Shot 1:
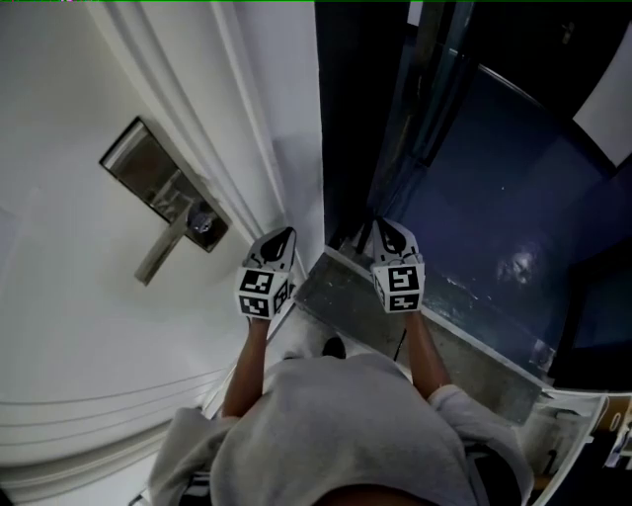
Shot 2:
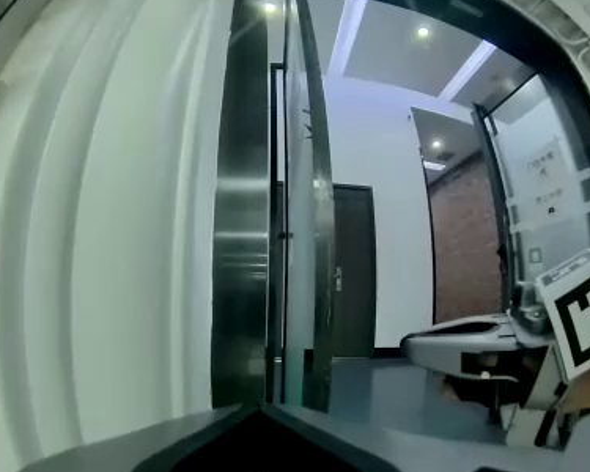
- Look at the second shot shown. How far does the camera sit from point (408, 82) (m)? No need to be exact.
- 4.0m
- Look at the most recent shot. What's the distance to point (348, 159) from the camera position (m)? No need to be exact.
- 3.7m
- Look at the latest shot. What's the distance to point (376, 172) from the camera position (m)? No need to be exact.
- 3.7m
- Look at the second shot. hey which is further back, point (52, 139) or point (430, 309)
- Point (430, 309)
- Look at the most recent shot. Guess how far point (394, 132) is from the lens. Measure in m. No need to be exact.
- 4.0m
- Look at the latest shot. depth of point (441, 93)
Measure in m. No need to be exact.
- 4.1m
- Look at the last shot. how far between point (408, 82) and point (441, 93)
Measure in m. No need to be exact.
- 0.7m
